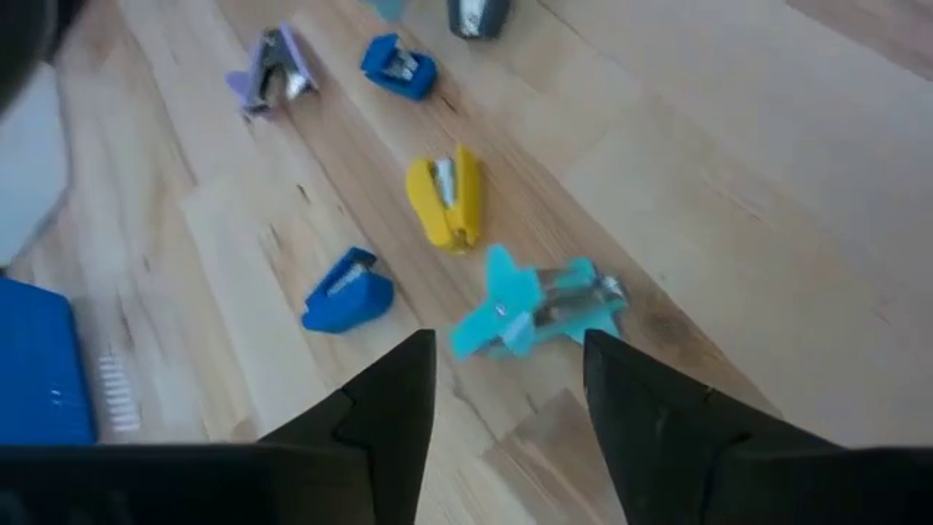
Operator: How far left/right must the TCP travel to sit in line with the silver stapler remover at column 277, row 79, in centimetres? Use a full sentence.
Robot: Laterally, the silver stapler remover at column 277, row 79 lies away from the gripper tips by 12.0 centimetres left.
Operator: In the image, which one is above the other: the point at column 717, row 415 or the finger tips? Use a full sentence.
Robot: In the image, the finger tips are above the point at column 717, row 415.
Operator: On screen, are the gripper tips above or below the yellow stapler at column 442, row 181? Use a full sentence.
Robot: The gripper tips appear below the yellow stapler at column 442, row 181 in the photo.
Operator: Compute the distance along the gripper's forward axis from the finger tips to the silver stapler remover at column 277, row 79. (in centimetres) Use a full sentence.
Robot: Along the tool axis, the silver stapler remover at column 277, row 79 sits beyond the tool tip by 19.0 centimetres.
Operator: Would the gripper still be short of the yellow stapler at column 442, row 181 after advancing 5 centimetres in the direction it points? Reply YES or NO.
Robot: YES
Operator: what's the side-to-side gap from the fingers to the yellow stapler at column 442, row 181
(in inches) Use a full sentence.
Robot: The lateral move that lines the hand up with the yellow stapler at column 442, row 181 is 0.8 inches left.
